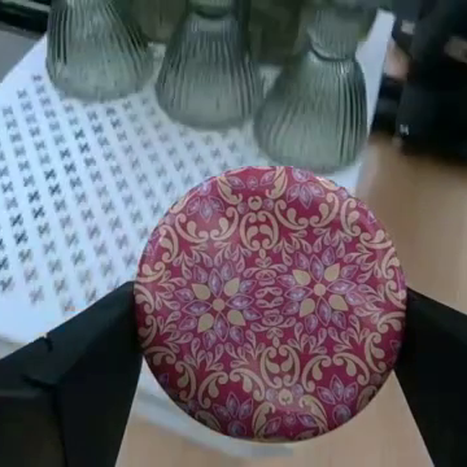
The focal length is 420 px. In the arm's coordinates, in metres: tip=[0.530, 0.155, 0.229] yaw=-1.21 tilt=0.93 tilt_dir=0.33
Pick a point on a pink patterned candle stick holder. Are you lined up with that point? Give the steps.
Pink patterned candle stick holder: pixel (270, 305)
Spot straight below the gripper: (269, 303)
Error right in the image ≈ -0.002 m
Error up in the image ≈ -0.008 m
Image right, in the arm's axes = (cos(yaw), sin(yaw)) = (cos(-1.21), sin(-1.21)) = (0.353, -0.936)
Image up, in the arm's axes = (-sin(yaw), cos(yaw)) = (0.936, 0.353)
Move = error right × image right + error up × image up = -0.002 × (0.353, -0.936) + (-0.008) × (0.936, 0.353) = (-0.008, -0.001) m
Goal = tip + move = (0.530, 0.155) + (-0.008, -0.001) = (0.522, 0.154) m
Length of the move = √((-0.008)² + (-0.001)²) = 0.008 m
Lined up (within 0.02 m)? 0.008 < 0.02, so yes
